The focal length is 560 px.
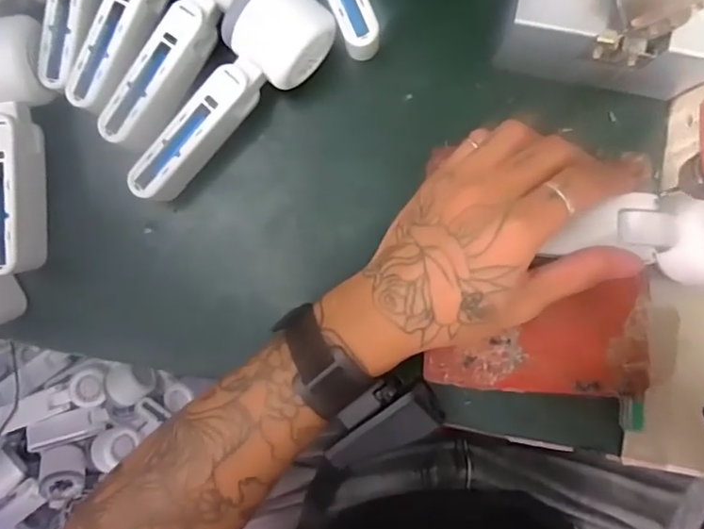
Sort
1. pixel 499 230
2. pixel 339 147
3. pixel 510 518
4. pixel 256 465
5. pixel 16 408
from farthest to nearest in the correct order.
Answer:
1. pixel 16 408
2. pixel 510 518
3. pixel 339 147
4. pixel 256 465
5. pixel 499 230

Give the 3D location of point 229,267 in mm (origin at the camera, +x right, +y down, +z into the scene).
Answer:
(-89, 1, 408)

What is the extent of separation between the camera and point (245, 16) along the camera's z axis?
33.6 cm

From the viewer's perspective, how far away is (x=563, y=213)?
0.923ft

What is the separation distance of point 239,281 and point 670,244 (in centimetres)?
27.5

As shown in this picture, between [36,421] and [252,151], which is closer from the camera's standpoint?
[252,151]

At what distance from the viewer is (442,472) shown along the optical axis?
0.495m

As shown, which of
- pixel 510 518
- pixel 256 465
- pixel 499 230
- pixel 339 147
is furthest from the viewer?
pixel 510 518

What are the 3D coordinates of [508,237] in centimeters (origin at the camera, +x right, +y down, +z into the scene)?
(7.5, -1.4, 27.5)

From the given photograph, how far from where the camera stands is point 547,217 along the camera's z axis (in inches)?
10.99

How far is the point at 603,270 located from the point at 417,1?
0.219 metres

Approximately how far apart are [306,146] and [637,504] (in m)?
0.408

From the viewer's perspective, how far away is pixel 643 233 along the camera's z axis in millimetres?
320

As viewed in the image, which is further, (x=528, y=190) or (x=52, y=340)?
(x=52, y=340)

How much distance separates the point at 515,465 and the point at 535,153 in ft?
1.070

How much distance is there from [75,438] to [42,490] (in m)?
0.070

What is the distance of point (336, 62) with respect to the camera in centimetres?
38.2

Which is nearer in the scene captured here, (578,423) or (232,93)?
(232,93)

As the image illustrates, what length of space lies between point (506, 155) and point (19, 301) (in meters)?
0.329

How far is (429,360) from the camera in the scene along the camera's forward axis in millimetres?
345

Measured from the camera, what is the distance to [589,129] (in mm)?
380

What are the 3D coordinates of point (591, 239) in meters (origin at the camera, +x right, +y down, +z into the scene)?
(0.132, -0.015, 0.316)

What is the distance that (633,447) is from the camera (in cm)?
37.7
